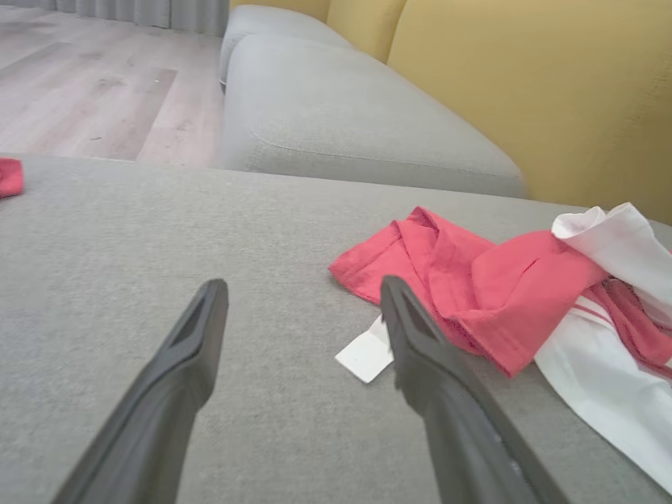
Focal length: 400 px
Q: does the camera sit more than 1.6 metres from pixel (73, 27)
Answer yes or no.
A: Yes.
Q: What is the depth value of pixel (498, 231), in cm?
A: 41.9 centimetres.
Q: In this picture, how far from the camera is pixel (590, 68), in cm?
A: 72.4 centimetres.
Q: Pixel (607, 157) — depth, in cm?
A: 70.7 centimetres.
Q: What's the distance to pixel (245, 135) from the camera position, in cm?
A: 66.4 centimetres.
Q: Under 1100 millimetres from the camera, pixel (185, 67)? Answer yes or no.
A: No.
